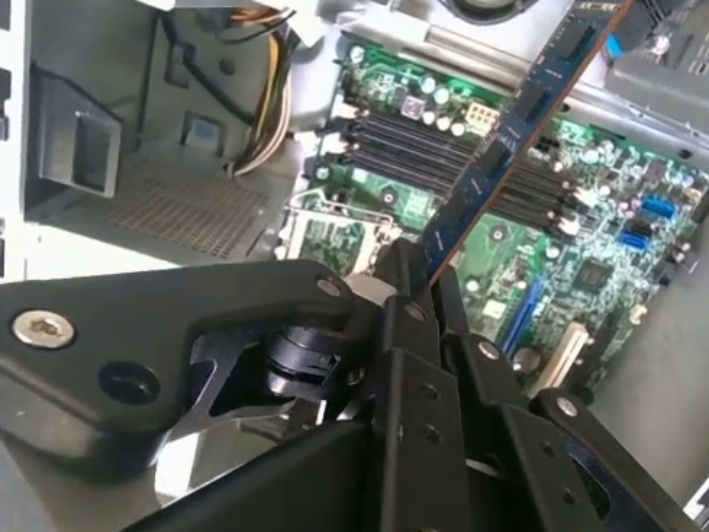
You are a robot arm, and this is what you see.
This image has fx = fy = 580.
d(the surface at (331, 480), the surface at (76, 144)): 0.190m.
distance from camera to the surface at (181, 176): 0.326m.
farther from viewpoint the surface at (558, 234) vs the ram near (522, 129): The surface at (558, 234).
